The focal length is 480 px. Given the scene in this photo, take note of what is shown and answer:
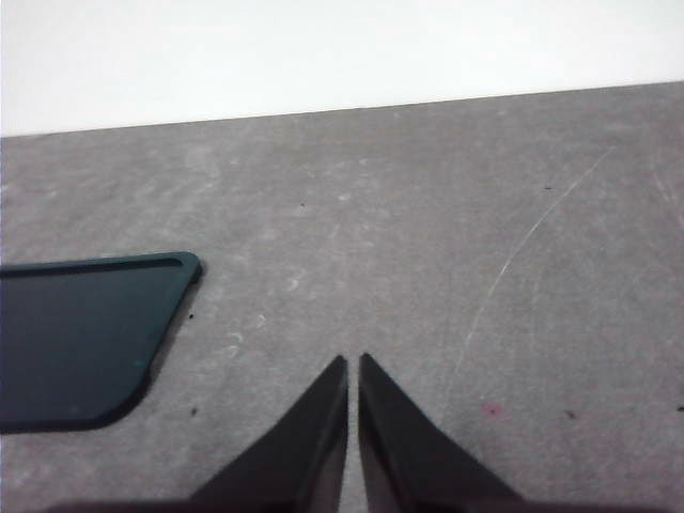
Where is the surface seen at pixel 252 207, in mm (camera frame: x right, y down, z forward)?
(-93, -45, 460)

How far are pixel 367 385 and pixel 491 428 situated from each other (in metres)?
0.16

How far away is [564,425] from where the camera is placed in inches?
9.27

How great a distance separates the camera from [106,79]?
0.68m

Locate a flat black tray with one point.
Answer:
[76,337]

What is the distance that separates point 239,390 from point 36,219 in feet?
1.13

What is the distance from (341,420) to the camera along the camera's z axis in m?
0.10

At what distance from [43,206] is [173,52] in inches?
11.21

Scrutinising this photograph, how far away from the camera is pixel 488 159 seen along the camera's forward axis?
1.649 ft

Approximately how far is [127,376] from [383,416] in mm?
237

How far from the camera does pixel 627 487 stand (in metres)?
0.21

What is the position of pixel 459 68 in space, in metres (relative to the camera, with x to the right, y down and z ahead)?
(0.148, -0.254, 0.660)

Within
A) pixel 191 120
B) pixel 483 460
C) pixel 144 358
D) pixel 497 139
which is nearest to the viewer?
pixel 483 460

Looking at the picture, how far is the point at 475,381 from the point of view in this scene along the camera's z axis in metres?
0.26

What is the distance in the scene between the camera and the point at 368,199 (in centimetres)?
45.3

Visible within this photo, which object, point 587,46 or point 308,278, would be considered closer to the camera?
point 308,278

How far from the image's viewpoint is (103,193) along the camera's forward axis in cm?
51.9

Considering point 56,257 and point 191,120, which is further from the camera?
point 191,120
